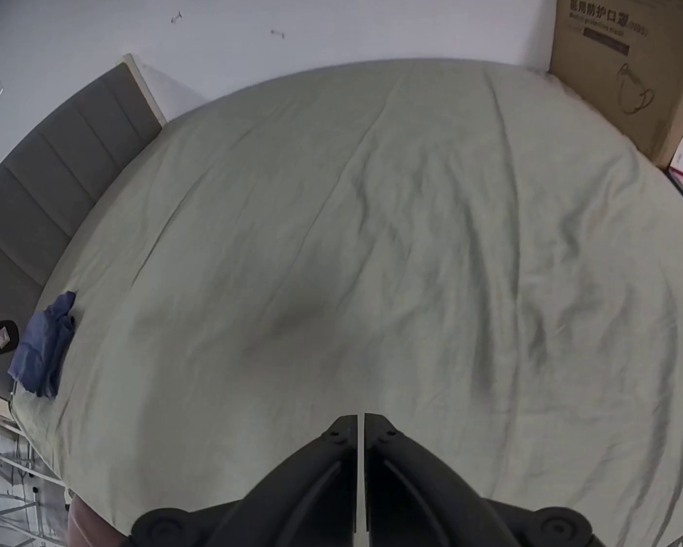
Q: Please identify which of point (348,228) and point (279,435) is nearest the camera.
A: point (279,435)
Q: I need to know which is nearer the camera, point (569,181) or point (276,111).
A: point (569,181)
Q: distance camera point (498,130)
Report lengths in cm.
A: approximately 37.2 cm
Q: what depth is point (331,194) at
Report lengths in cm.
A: approximately 33.1 cm
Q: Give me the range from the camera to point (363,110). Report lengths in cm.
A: approximately 47.5 cm
